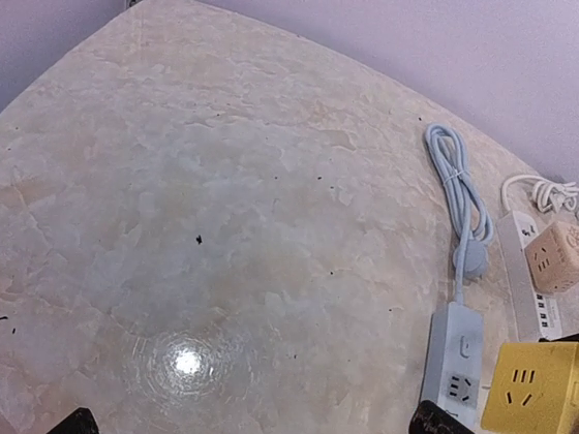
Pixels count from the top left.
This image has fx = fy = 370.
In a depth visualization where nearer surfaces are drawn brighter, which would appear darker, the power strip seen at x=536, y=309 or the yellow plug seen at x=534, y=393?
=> the power strip
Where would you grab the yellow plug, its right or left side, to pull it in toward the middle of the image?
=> left
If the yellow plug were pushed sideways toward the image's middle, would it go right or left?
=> left
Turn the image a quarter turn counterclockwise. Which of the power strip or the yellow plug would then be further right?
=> the yellow plug
